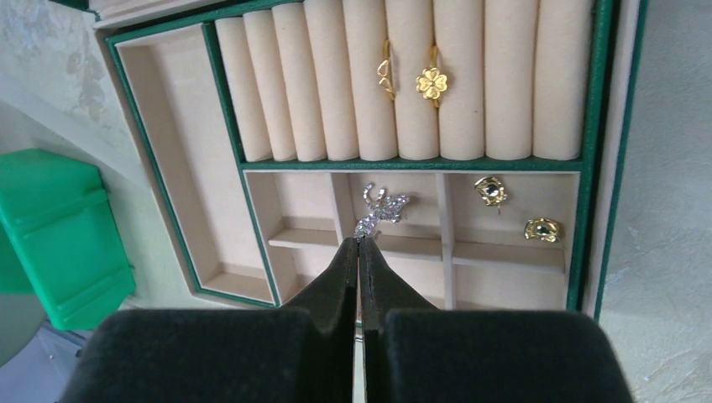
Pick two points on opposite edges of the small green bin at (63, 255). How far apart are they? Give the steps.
Physical size ≈ 15.7 cm
Edge pixels: (67, 158), (67, 329)
Apparent size = 329 - 158 = 171 px
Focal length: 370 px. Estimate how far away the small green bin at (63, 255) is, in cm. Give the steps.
Distance = focal length * physical size / apparent size = 370 * 15.7 / 171 = 34.0 cm
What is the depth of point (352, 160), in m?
0.152
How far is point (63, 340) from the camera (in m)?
0.560
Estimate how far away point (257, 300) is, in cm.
21.6
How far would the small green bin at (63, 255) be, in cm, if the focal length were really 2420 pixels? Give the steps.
Distance = focal length * physical size / apparent size = 2420 * 15.7 / 171 = 222.2 cm
